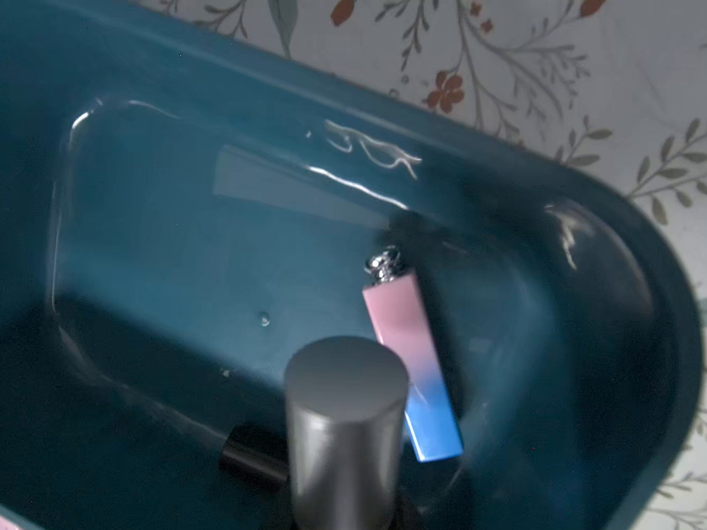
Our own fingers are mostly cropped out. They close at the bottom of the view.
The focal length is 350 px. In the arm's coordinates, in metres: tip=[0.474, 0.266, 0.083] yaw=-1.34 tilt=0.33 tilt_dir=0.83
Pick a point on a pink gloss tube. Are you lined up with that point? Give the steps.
Pink gloss tube: pixel (392, 298)
Going straight down, the gripper lands at: (350, 510)
Error right in the picture ≈ 0.007 m
Error up in the picture ≈ 0.048 m
Picture right, in the arm's axes = (cos(yaw), sin(yaw)) = (cos(-1.34), sin(-1.34)) = (0.229, -0.973)
Picture up, in the arm's axes = (-sin(yaw), cos(yaw)) = (0.973, 0.229)
Move = error right × picture right + error up × picture up = 0.007 × (0.229, -0.973) + 0.048 × (0.973, 0.229) = (0.048, 0.004) m
Target = tip + move = (0.474, 0.266) + (0.048, 0.004) = (0.522, 0.270) m
Distance to move = √(0.048² + 0.004²) = 0.048 m
Lined up (within 0.02 m)? 0.048 ≥ 0.02, so no
